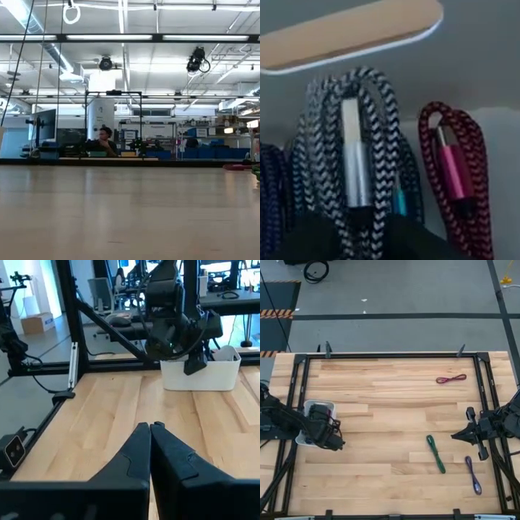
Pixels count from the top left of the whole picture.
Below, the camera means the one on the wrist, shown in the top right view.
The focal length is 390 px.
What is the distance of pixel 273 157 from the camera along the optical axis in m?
0.125

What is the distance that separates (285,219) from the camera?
0.118 metres

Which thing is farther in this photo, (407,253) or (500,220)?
(500,220)

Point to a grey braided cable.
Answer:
(349,174)

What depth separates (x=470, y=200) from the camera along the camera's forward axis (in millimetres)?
119

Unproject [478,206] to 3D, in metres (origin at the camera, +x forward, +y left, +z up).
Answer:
(0.120, -0.026, -0.023)

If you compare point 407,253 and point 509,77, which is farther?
point 509,77

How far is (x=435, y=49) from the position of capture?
0.129m

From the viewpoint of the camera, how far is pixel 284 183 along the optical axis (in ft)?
0.403

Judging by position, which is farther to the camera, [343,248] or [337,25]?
[337,25]

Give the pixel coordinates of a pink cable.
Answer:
(458,174)

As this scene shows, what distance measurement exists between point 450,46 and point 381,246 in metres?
0.068

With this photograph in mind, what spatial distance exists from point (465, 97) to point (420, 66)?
0.028 metres

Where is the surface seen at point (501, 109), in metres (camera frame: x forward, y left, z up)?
(0.156, -0.041, 0.007)

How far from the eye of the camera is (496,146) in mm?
150

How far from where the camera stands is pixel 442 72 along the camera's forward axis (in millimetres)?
138

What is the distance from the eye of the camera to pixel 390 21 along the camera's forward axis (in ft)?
0.581

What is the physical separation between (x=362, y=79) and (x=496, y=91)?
6.2 centimetres

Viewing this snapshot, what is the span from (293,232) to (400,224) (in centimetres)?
2.6
